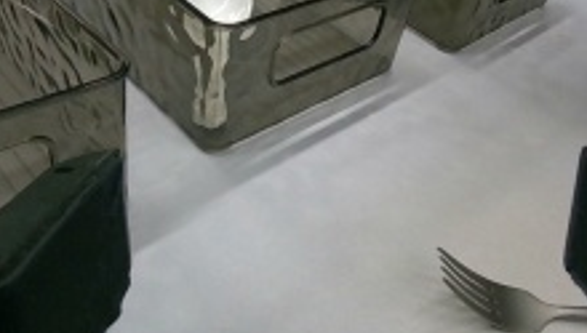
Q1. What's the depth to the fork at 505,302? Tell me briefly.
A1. Depth: 10.2in.

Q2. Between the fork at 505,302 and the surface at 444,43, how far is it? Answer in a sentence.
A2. I'd say 8.2in.

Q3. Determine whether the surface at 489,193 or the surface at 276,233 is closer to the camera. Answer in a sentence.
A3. The nearer one is the surface at 276,233.

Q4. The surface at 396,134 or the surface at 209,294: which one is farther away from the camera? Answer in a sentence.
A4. The surface at 396,134 is more distant.

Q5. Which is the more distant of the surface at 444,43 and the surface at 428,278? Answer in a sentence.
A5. The surface at 444,43 is further away.

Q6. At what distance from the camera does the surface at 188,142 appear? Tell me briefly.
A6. Roughly 11.8in from the viewpoint.

